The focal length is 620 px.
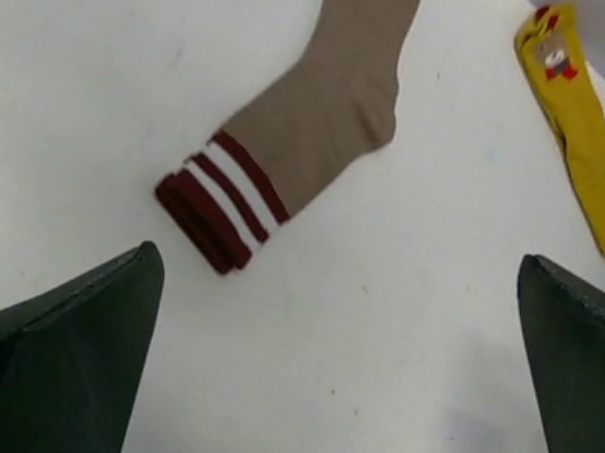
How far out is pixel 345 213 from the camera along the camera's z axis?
0.452 meters

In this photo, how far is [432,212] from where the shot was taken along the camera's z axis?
1.625 feet

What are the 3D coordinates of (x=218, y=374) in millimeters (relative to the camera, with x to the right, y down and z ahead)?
(-51, 92, 396)

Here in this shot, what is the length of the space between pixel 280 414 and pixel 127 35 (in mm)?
259

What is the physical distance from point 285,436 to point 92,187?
0.201 meters

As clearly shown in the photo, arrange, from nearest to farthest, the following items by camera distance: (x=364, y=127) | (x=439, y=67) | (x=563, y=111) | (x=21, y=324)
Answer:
1. (x=21, y=324)
2. (x=364, y=127)
3. (x=439, y=67)
4. (x=563, y=111)

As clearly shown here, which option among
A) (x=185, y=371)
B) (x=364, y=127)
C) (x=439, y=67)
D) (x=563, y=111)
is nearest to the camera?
(x=185, y=371)

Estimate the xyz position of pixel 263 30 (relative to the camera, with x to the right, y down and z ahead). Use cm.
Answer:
(-2.7, -13.6, 42.6)

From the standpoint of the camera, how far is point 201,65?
0.402 meters

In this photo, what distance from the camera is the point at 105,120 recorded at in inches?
14.56

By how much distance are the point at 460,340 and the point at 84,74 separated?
0.342 meters

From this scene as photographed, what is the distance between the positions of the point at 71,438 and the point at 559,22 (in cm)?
59.2

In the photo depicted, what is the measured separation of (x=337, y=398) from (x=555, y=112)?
13.70 inches

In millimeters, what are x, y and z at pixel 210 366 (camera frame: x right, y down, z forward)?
(-56, 86, 394)

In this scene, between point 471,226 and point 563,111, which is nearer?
point 471,226

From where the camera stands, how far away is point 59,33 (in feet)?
1.178

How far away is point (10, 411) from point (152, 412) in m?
0.297

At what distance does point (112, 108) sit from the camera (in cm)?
37.2

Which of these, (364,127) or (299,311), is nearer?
(299,311)

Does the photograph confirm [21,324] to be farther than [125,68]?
No

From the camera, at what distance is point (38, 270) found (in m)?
0.348

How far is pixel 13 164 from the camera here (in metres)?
0.345

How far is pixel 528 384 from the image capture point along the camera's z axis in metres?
0.542
